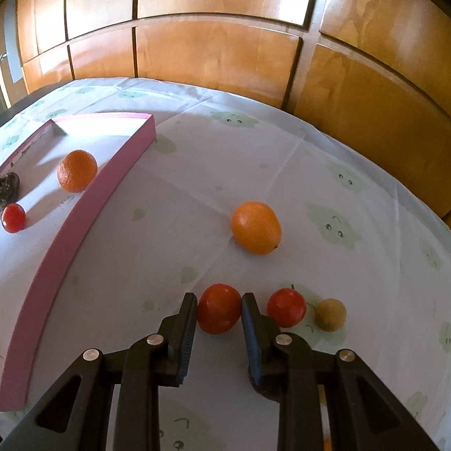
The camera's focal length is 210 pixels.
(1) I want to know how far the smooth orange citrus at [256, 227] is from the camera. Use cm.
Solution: 14.1 centimeters.
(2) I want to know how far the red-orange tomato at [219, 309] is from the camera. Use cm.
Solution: 11.4 centimeters.
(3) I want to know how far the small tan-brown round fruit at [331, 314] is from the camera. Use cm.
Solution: 12.3 centimeters.
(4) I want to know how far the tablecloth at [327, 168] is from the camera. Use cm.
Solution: 22.7 centimeters.
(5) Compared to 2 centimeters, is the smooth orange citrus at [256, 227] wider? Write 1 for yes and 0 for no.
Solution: 1
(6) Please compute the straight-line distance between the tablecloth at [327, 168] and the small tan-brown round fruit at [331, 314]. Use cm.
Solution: 18.4 centimeters.
